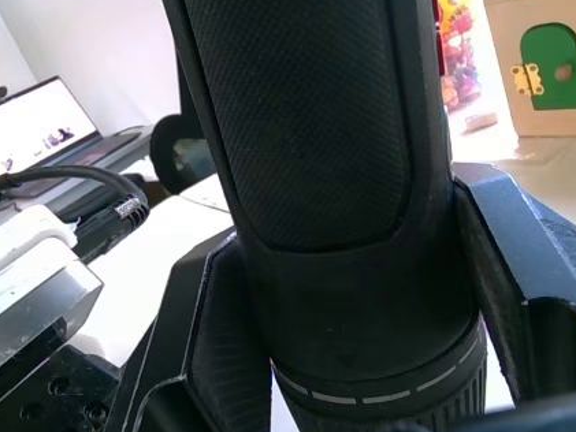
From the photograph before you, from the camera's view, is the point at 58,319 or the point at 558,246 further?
the point at 58,319

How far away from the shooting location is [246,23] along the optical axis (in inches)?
2.40

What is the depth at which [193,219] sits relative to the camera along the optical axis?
510 millimetres

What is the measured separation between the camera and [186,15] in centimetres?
6.5

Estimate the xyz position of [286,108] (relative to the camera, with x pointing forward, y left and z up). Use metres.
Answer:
(0.064, 0.000, 0.013)

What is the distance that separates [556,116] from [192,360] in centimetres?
39.4

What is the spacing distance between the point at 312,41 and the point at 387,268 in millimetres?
31

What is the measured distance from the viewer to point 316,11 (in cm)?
5.9

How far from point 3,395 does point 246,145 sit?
110mm

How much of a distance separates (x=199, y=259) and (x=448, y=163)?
40mm

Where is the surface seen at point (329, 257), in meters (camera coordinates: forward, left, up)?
(0.072, -0.006, -0.006)

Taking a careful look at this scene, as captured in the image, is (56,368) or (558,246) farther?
(56,368)

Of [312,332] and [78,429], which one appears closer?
[312,332]

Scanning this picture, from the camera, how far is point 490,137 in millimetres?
433

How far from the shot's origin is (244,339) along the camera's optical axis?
8.1 centimetres

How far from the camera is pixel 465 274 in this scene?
0.079 meters

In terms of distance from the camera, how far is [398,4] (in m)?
0.060

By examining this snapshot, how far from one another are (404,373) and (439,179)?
2.9 centimetres

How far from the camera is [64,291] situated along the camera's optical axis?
0.134 m

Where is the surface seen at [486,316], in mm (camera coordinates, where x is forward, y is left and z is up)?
(76, -28, -14)
